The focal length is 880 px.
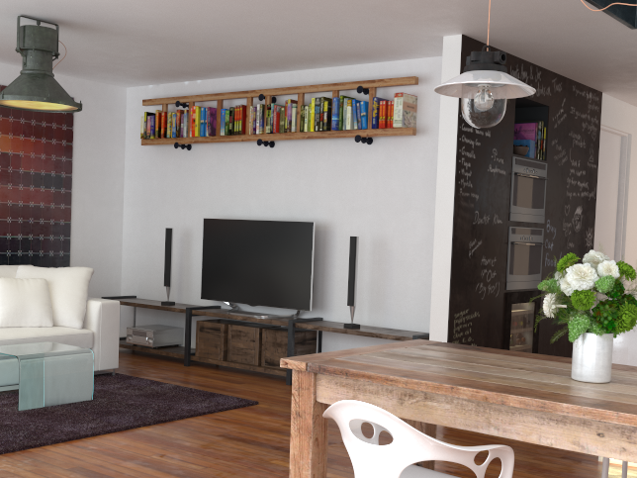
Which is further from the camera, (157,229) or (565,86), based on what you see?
(157,229)

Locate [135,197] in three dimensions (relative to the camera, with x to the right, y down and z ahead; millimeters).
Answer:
(-1761, -396, 8514)

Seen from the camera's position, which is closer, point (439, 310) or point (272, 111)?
point (439, 310)

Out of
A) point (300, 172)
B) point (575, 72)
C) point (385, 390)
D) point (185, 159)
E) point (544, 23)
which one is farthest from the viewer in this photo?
point (185, 159)

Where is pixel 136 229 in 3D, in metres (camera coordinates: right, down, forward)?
(-1.75, -0.09, 8.50)

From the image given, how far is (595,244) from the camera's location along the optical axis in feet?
26.0

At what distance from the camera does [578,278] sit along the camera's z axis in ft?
9.42

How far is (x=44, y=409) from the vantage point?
549 cm

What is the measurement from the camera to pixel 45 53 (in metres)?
5.78

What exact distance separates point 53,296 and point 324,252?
211 cm

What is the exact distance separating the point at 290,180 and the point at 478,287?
6.66 ft

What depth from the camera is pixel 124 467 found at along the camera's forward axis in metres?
4.31

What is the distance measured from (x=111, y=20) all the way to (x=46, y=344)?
220 cm

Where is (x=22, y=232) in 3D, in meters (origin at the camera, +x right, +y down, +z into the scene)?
(-2.58, -0.06, 7.75)

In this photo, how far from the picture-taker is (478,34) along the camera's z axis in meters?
5.67

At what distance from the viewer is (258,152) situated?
7.52 metres

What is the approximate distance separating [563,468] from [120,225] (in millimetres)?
5327

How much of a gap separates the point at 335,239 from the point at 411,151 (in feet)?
3.14

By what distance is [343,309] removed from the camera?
692cm

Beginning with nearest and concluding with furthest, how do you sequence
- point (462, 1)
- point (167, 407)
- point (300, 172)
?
point (462, 1) → point (167, 407) → point (300, 172)

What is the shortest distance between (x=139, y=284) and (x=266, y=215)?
1.74m

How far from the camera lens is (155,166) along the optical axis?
833 centimetres

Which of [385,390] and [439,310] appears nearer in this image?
[385,390]
